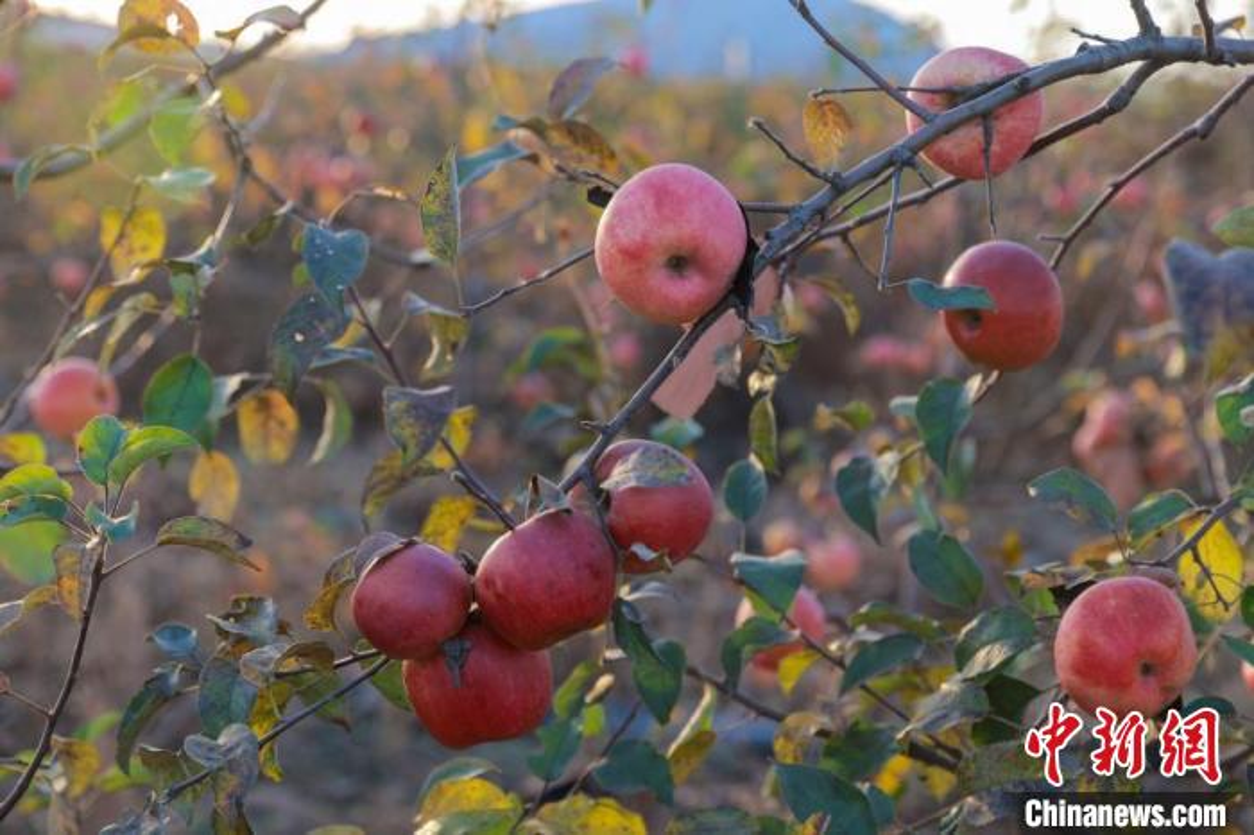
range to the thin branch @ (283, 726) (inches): 42.9
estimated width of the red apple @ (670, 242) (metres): 0.075
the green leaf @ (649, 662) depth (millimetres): 1209
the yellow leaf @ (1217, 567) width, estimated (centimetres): 3.4
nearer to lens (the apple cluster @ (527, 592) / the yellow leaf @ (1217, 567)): apple cluster
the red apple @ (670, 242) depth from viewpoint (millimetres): 1090
